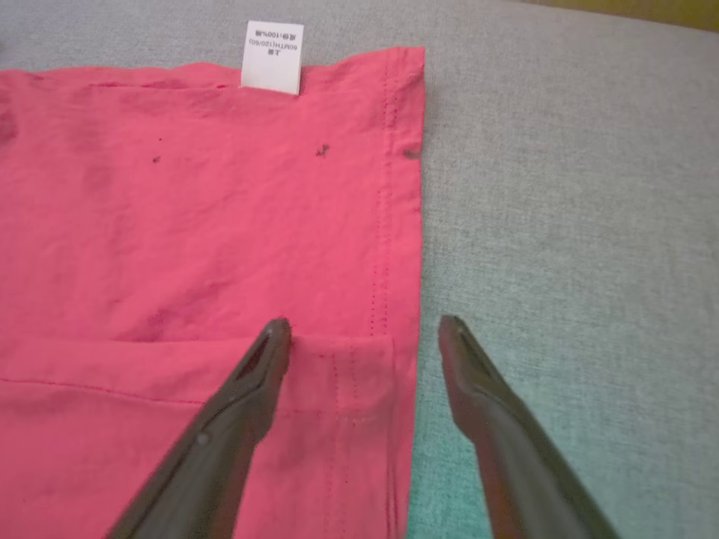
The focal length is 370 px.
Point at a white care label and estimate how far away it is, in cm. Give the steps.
Pixel: (271, 56)
Endpoints: (243, 54), (301, 60)
Apparent size = √((301 - 243)² + (60 - 54)²) = 58 px
True size ≈ 2.6 cm
Depth = focal length · true size / apparent size = 370 · 2.6 / 58 = 16.6 cm
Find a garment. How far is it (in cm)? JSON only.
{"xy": [140, 224], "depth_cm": 14.7}
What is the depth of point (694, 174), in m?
0.16
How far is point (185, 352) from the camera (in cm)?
11.4
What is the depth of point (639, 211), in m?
0.15
